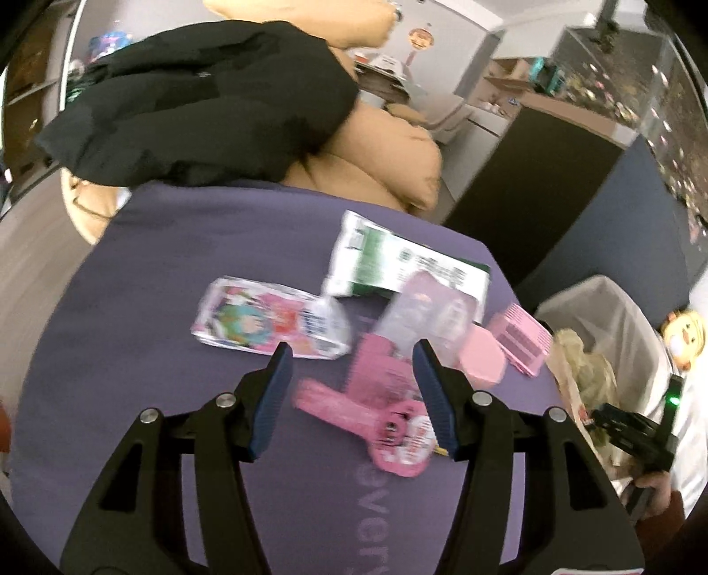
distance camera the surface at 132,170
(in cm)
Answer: 22.2 cm
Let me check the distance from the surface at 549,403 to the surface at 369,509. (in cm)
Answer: 24.4 cm
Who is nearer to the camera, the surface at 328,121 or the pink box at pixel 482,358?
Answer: the pink box at pixel 482,358
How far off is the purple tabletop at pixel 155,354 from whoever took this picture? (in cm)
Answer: 14.6 cm
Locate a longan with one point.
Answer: longan not found
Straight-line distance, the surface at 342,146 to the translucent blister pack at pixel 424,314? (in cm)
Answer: 45.5 cm
